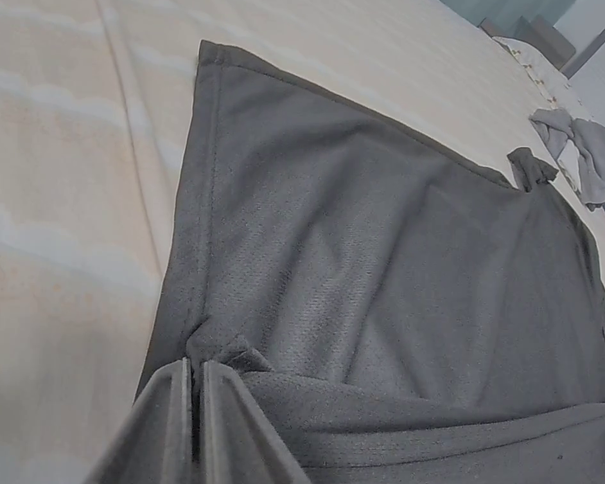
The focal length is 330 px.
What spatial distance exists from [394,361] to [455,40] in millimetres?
819

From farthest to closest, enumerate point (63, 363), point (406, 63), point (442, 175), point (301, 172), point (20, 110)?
point (406, 63), point (442, 175), point (301, 172), point (20, 110), point (63, 363)

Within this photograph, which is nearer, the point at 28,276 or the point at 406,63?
the point at 28,276

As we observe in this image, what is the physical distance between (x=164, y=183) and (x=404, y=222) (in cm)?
14.3

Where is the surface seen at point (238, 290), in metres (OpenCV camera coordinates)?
(-0.025, 0.019, 0.132)

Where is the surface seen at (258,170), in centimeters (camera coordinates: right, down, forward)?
(-2.1, -3.6, 16.7)

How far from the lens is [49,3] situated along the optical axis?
0.494 ft

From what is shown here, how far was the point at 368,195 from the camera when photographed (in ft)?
0.66

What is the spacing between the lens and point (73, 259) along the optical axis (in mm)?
103

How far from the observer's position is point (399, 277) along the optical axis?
0.19 meters

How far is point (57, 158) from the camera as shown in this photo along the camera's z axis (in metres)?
0.11

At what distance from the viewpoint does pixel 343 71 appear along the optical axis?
0.960ft

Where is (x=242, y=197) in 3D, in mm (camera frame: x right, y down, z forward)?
(-28, -21, 154)

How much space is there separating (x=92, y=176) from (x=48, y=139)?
3.0 centimetres

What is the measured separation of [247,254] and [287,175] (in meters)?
0.06

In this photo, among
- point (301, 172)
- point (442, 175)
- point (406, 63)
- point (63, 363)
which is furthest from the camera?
point (406, 63)

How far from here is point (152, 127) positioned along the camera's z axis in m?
0.15

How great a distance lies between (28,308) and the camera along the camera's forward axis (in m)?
0.09

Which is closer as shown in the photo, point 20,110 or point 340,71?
point 20,110

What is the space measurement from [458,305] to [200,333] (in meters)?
0.16

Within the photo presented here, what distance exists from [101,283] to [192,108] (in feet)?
0.38

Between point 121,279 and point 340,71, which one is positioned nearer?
point 121,279

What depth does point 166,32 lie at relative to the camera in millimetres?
194
